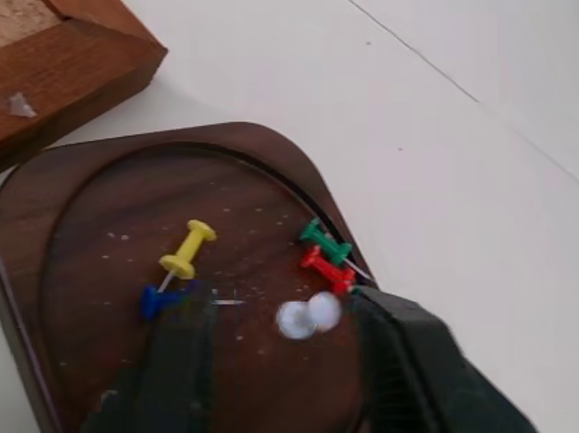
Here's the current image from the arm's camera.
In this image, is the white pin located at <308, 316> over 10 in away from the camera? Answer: no
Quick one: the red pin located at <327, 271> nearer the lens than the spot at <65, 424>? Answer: no
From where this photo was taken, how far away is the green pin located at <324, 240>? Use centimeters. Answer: about 14.9 cm
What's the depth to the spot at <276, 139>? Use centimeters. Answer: about 15.6 cm
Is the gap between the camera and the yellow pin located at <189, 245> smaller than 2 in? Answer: no
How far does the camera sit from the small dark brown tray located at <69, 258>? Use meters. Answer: about 0.105 m
